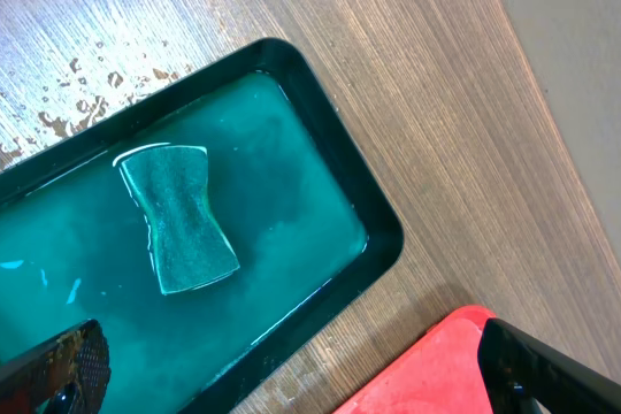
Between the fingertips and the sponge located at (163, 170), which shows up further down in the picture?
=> the fingertips
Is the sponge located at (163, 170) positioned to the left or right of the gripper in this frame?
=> left
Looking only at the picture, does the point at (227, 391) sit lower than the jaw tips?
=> yes
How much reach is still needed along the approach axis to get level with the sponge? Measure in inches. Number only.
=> 5.8
